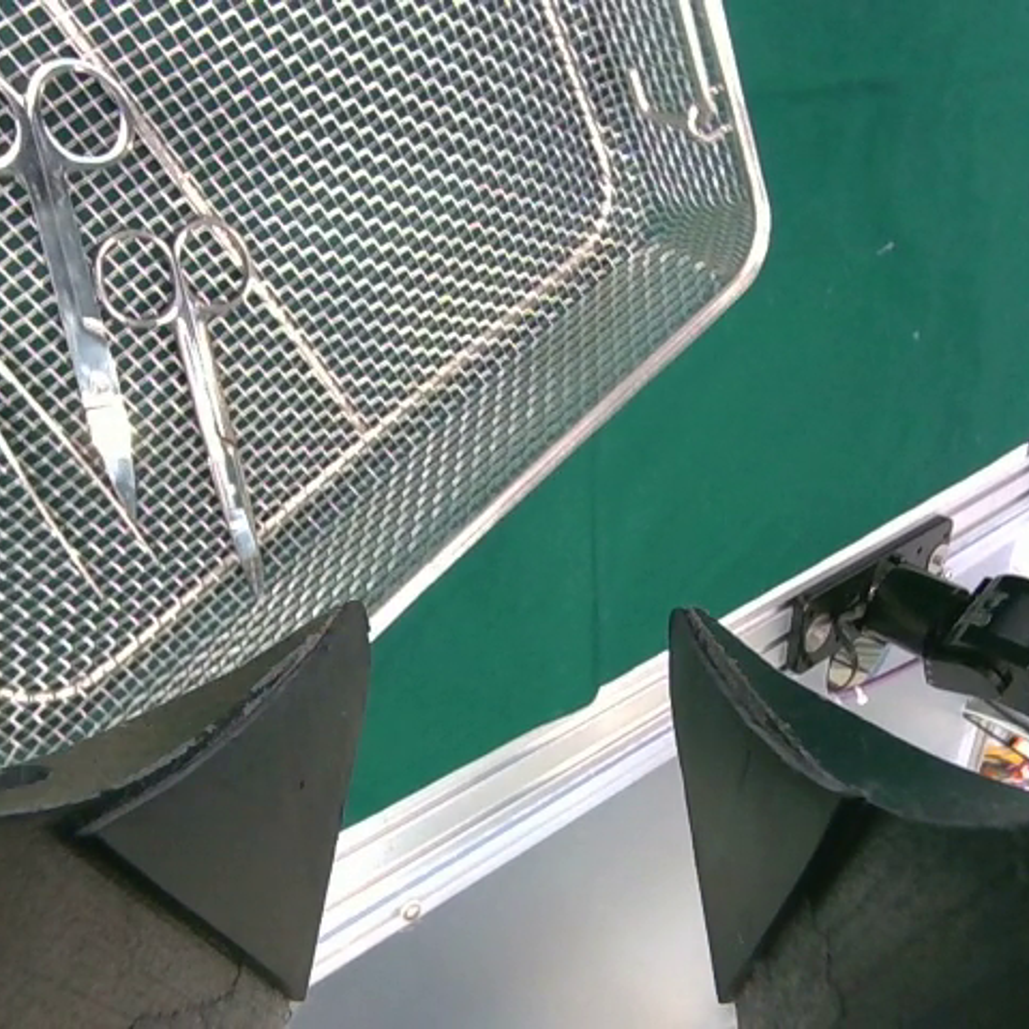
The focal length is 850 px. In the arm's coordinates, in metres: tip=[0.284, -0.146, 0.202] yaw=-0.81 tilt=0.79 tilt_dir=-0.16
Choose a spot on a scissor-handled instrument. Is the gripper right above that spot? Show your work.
Scissor-handled instrument: at (33, 159)
Where the gripper would land: (200, 390)
Gap right in the picture ≈ -0.034 m
Gap up in the picture ≈ 0.072 m
Picture right, in the arm's axes = (cos(yaw), sin(yaw)) = (cos(-0.81), sin(-0.81)) = (0.689, -0.724)
Picture up, in the arm's axes = (-sin(yaw), cos(yaw)) = (0.724, 0.689)
Move = gap right × picture right + gap up × picture up = -0.034 × (0.689, -0.724) + 0.072 × (0.724, 0.689) = (0.029, 0.074) m
New position = tip + move = (0.284, -0.146) + (0.029, 0.074) = (0.313, -0.072) m
Length of the move = √(0.029² + 0.074²) = 0.079 m
Lined up (within 0.02 m)? 0.079 ≥ 0.02, so no
